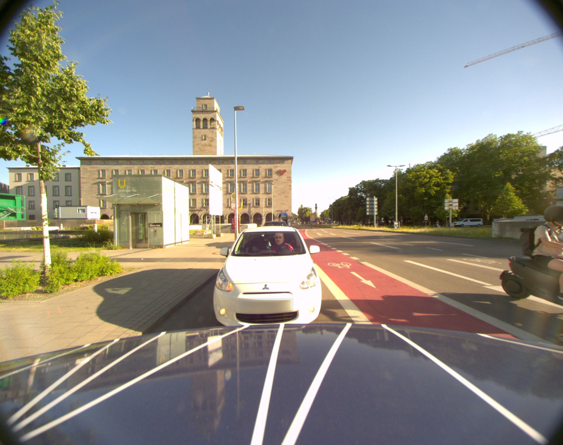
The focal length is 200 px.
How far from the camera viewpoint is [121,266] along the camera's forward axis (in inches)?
283

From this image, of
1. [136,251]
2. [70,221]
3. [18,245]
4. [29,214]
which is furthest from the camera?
[29,214]

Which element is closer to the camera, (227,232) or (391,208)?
(227,232)

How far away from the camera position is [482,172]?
2014 inches

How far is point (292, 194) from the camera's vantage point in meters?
56.3

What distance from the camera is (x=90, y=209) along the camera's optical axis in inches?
1760

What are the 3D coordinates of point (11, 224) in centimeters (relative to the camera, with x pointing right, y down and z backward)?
(-5777, -7, -4211)

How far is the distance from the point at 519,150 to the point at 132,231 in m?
84.7

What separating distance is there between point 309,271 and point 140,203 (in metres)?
11.8

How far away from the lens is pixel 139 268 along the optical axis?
22.9ft

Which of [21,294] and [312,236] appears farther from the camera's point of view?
[312,236]

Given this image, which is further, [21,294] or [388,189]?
[388,189]

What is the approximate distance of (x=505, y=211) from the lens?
27651mm

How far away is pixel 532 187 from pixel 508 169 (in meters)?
6.86

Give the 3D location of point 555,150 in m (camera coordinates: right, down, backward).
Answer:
(71.82, -19.64, -52.02)

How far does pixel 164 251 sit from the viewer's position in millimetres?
11201

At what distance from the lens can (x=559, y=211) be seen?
42.4 meters

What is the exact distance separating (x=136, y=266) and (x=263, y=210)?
4909 centimetres

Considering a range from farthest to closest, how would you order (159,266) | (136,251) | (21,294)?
(136,251)
(159,266)
(21,294)

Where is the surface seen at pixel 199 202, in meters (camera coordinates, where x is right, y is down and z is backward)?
(-23.26, -6.13, -55.63)

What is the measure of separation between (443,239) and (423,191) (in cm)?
4311

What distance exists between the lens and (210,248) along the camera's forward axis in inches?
487

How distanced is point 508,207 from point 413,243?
25125 mm
